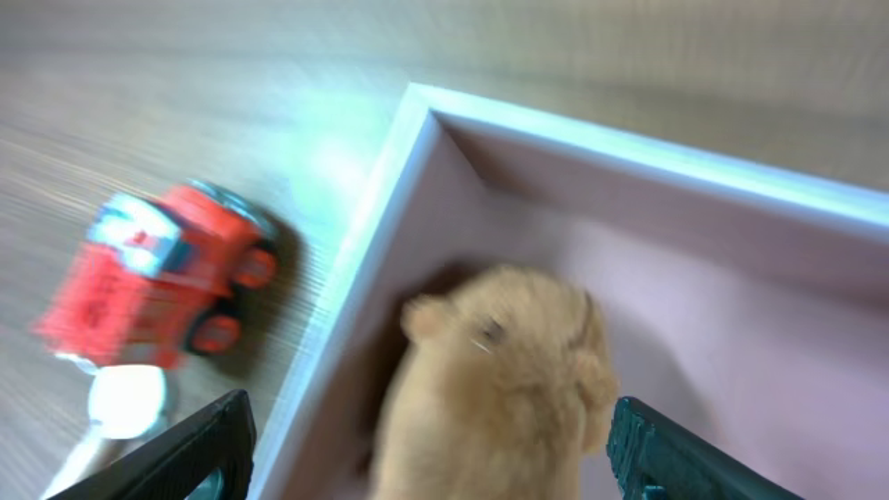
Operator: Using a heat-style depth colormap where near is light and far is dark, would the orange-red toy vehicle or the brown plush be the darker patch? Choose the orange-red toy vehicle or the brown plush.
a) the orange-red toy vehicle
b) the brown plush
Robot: a)
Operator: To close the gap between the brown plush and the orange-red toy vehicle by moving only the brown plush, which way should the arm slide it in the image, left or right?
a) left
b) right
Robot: a)
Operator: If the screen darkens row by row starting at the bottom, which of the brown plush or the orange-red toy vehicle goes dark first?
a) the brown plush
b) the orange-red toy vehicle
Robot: a)
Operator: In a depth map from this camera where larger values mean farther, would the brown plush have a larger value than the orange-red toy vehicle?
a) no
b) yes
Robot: a)
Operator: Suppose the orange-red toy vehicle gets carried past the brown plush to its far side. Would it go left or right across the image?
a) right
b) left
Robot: a)
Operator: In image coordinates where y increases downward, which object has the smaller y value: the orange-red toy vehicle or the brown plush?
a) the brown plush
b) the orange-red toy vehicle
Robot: b)
